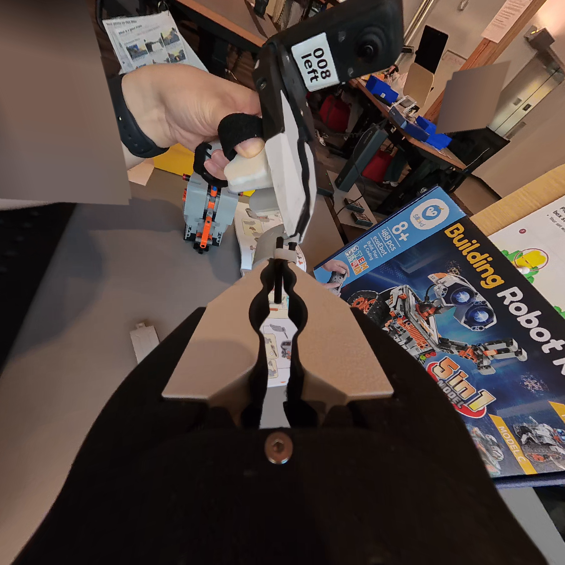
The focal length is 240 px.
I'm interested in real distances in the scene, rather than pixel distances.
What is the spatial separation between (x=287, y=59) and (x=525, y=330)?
1.079 ft

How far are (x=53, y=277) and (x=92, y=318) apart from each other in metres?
0.070

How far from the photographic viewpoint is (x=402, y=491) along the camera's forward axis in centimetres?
4.4

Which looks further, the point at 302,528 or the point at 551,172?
the point at 551,172

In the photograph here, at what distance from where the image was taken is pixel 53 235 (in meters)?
0.290

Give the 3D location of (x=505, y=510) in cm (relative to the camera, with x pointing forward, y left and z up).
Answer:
(4.5, -4.2, -4.3)

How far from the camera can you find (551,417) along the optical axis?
209mm

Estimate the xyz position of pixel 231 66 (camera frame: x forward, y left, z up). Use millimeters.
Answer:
(3077, 663, 2806)

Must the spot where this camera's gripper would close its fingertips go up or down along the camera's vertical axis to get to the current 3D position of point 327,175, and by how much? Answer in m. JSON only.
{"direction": "up", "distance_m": 0.307}

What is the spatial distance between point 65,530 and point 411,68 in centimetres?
300.4

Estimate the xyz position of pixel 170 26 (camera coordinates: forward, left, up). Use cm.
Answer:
(112.6, 53.2, 121.4)

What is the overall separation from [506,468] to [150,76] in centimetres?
46.3

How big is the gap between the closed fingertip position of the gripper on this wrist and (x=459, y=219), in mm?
274

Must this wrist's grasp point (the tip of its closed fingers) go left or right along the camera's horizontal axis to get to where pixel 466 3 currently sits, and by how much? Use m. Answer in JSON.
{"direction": "right", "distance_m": 3.453}

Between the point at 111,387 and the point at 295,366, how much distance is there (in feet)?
0.832

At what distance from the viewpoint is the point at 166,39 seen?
114.1cm

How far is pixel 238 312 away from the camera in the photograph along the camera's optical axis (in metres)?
0.093

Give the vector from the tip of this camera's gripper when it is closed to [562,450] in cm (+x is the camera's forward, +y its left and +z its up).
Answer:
(4.8, -23.9, -15.5)

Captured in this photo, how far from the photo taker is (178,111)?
0.627 ft

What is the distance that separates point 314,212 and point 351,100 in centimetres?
390.4

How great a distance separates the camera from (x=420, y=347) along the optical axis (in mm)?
287

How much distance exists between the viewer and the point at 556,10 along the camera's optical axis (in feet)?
12.293

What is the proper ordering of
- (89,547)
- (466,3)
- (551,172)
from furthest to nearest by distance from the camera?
(466,3) → (551,172) → (89,547)

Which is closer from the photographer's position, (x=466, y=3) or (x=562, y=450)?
(x=562, y=450)

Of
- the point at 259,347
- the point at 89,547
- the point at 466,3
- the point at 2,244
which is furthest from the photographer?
the point at 466,3

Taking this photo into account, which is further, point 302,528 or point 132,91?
point 132,91

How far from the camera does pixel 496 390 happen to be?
0.772 feet
